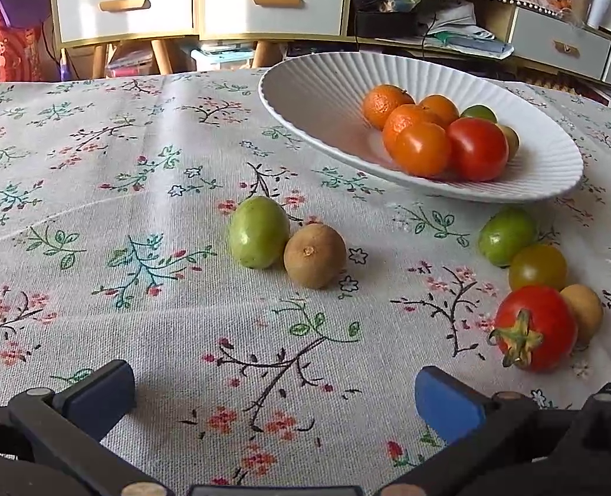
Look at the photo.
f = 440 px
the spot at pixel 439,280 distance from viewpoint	0.199m.
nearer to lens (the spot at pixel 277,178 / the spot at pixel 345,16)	The spot at pixel 277,178.
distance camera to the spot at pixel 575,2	1.126m.
